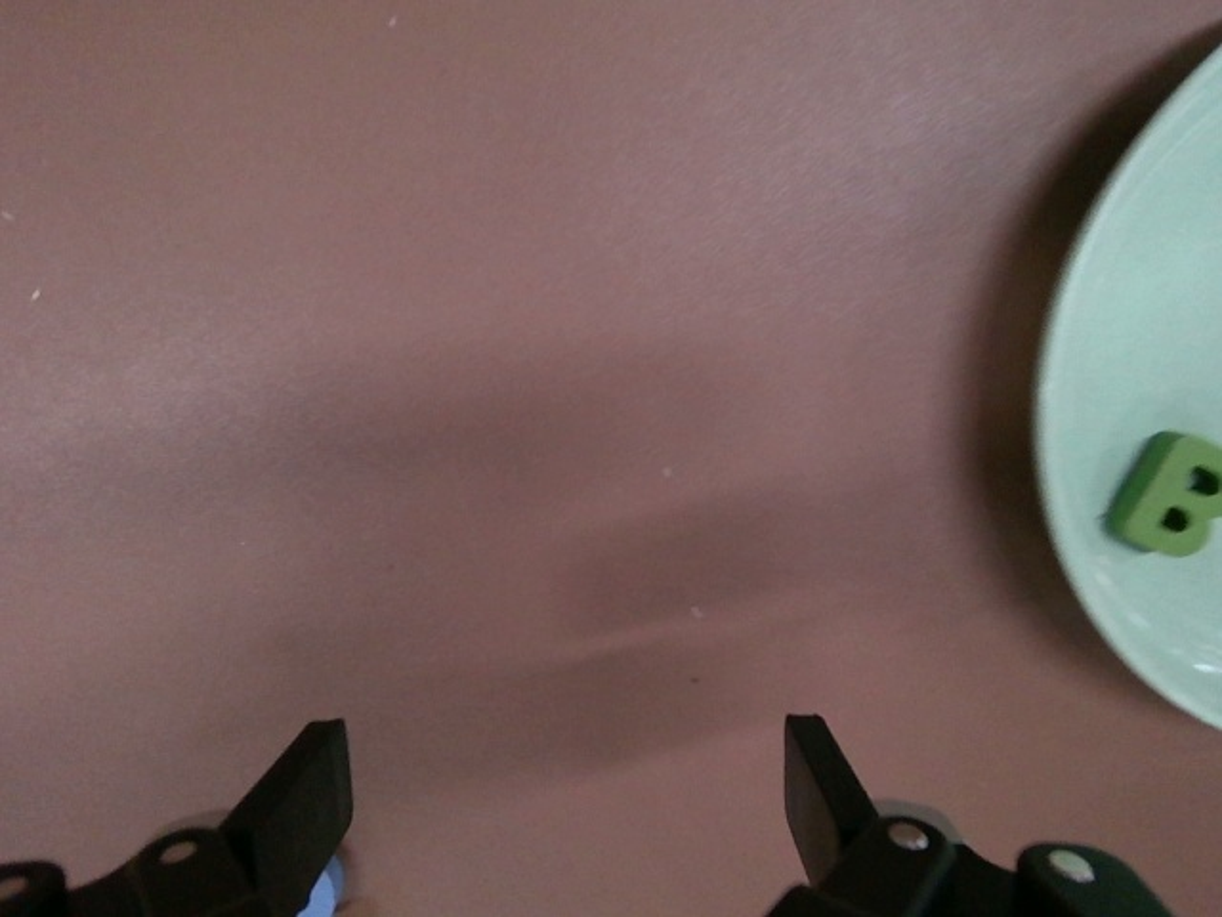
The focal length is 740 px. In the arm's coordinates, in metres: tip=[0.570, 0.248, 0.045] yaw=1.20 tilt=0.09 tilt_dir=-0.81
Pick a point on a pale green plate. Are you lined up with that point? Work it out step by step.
Pale green plate: at (1131, 367)
Where the gripper would land: (582, 634)
Gap right in the image ≈ 0.145 m
Gap up in the image ≈ 0.076 m
Image right, in the arm's axes = (cos(yaw), sin(yaw)) = (cos(1.20), sin(1.20)) = (0.362, 0.932)
Image up, in the arm's axes = (-sin(yaw), cos(yaw)) = (-0.932, 0.362)
Move = gap right * image right + gap up * image up = 0.145 * (0.362, 0.932) + 0.076 * (-0.932, 0.362) = (-0.018, 0.163) m
Goal = tip + move = (0.570, 0.248) + (-0.018, 0.163) = (0.552, 0.411) m
Length of the move = sqrt((-0.018)^2 + 0.163^2) = 0.164 m
Lined up (within 0.02 m)? 0.164 >= 0.02, so no
